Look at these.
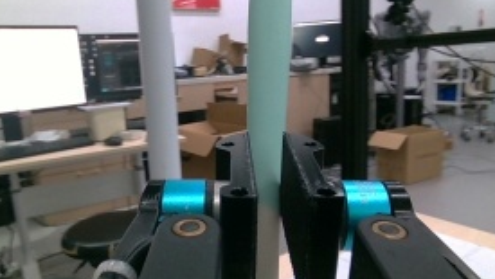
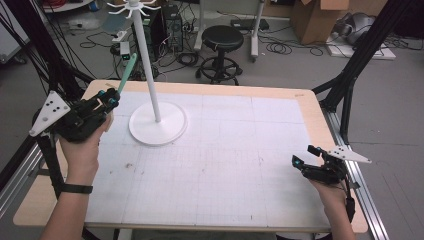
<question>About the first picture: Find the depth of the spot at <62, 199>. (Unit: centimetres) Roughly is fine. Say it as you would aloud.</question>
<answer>One hundred eighty-eight centimetres.</answer>
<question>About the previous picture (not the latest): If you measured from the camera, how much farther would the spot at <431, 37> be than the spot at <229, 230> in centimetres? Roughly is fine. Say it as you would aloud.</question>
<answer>One hundred seventeen centimetres.</answer>
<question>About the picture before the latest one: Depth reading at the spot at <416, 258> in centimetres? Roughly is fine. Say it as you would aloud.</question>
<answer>Six centimetres.</answer>
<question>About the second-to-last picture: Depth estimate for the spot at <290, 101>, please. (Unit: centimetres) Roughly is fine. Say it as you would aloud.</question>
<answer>Three hundred thirty-four centimetres.</answer>
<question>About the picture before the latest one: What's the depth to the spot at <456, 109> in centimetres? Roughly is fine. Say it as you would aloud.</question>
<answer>Five hundred thirteen centimetres.</answer>
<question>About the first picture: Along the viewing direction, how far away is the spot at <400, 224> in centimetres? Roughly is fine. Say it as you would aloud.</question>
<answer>Seven centimetres.</answer>
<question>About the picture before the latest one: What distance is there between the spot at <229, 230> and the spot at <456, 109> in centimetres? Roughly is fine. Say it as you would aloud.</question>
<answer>Five hundred seventy-three centimetres.</answer>
